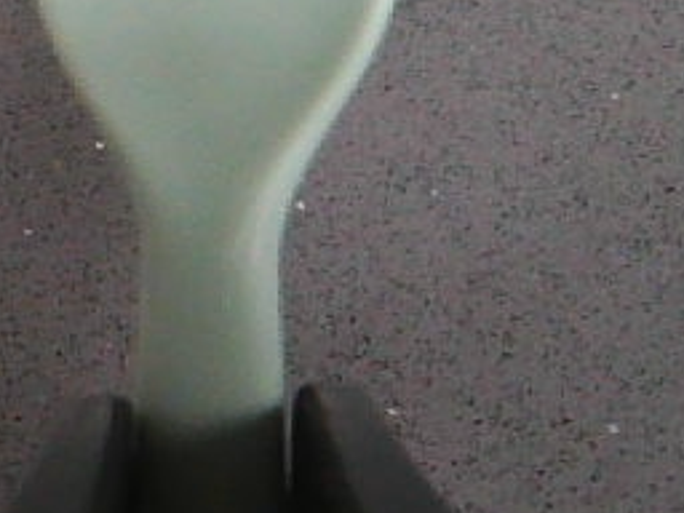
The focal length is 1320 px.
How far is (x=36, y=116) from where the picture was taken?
0.474 metres

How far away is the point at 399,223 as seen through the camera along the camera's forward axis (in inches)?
18.29

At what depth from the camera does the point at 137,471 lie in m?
0.113

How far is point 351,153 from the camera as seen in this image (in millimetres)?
476

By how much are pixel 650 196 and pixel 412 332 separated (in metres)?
0.099

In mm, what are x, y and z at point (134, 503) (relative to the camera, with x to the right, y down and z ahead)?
(-17, 20, 110)

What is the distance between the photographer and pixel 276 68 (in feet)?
0.411

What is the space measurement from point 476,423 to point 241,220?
0.325 m

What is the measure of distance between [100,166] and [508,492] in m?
0.177

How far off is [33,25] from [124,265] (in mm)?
109

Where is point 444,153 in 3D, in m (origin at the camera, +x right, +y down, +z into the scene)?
(0.037, -0.037, 0.478)

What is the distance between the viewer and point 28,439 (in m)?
0.422

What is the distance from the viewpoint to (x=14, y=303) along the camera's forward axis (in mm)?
442

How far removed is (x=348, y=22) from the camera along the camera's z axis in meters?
0.125

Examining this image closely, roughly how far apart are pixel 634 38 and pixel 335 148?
122 mm

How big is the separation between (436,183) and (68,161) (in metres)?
0.131

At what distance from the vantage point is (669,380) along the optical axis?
1.453ft

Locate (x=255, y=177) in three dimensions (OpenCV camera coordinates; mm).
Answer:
(-8, -7, 118)
